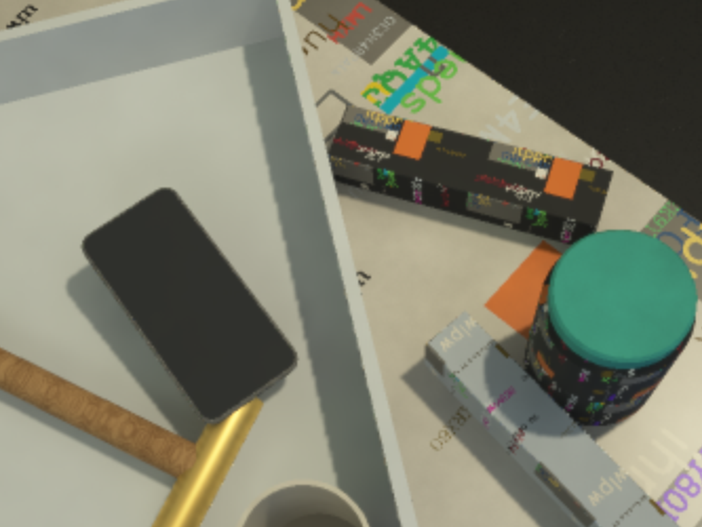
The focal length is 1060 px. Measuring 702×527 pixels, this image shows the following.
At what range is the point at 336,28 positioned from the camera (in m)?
0.81

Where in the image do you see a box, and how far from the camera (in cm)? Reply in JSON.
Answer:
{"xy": [551, 447], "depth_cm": 63.0}

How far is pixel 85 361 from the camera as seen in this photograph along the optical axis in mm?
713

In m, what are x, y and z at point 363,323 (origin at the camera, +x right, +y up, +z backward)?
(0.007, -0.036, -0.634)

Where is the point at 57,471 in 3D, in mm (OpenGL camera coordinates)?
(-194, -137, -684)

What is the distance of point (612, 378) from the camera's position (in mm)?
576

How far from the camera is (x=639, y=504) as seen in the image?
2.014 feet

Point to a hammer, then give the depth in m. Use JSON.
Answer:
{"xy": [89, 416], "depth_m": 0.671}

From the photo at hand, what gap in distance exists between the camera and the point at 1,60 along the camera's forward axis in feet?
2.47

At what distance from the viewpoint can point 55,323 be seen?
725mm

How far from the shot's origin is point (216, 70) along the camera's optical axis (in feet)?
2.62

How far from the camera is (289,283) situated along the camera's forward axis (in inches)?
28.56
